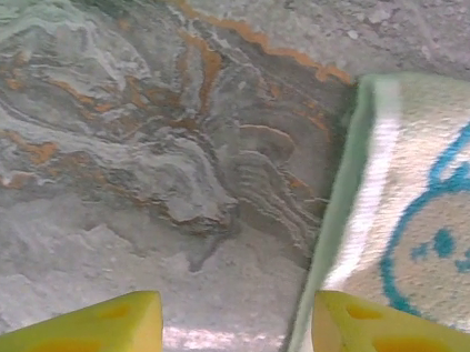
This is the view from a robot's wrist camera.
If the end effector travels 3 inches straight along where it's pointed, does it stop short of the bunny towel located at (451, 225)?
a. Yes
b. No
b
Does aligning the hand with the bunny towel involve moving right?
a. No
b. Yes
b
